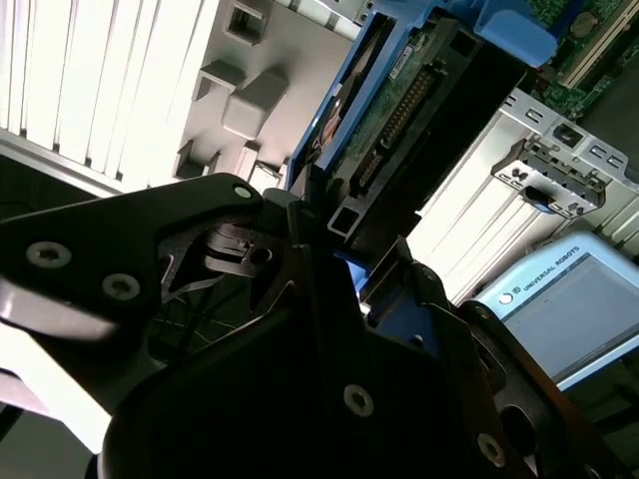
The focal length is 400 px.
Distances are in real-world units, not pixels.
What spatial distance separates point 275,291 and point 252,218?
0.022 metres

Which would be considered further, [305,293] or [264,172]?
[264,172]

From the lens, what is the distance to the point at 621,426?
1720 millimetres

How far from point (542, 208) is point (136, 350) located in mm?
335

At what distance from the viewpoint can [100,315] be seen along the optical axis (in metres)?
0.064

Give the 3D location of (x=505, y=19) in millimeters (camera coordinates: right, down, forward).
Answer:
(50, -58, 104)

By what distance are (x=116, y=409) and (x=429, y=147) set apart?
0.351ft

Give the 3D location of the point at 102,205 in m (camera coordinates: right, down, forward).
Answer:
(-0.046, -0.007, 0.083)

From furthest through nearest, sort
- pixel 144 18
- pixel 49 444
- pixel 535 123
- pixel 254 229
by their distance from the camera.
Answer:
pixel 49 444
pixel 144 18
pixel 535 123
pixel 254 229

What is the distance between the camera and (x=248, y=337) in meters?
0.078

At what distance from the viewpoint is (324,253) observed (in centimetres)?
10.0

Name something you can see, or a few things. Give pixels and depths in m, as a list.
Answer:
- disk [418,90]: 0.120 m

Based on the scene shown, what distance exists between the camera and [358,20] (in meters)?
0.231

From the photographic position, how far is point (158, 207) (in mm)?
90

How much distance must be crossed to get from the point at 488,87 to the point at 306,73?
0.320 meters

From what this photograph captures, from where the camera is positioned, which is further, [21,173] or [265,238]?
[21,173]

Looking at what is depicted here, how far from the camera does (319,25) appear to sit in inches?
14.99

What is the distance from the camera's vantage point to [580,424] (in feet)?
0.309
